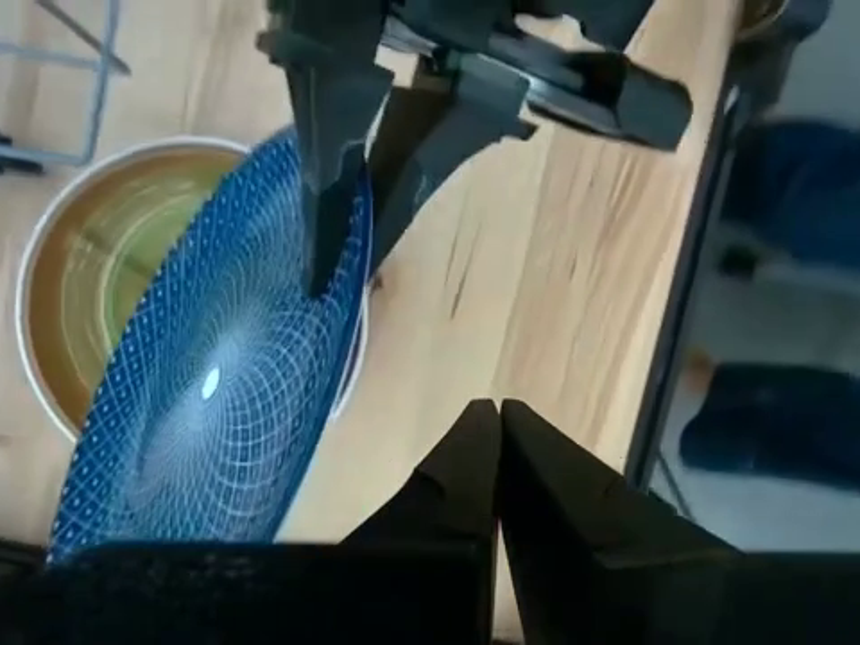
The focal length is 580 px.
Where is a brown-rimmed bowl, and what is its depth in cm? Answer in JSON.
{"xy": [99, 269], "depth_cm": 32.6}
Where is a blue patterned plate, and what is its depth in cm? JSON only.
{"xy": [214, 404], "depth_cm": 18.4}
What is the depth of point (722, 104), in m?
0.365
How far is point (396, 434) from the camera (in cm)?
36.6
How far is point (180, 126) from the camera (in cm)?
34.8
